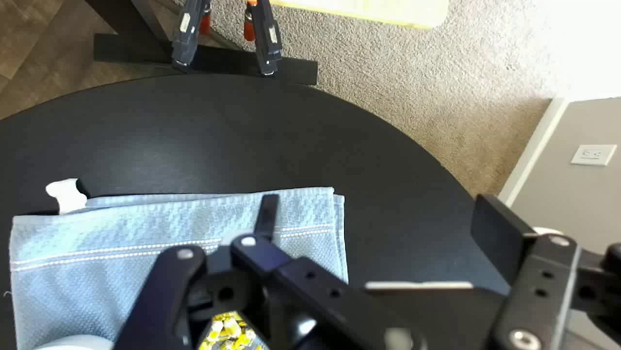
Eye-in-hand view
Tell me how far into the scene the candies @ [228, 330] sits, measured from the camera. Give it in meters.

0.469 meters

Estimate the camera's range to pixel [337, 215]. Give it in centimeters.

52.0 centimeters

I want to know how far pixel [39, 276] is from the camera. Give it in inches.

17.1 inches

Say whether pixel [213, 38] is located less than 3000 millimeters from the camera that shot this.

Yes

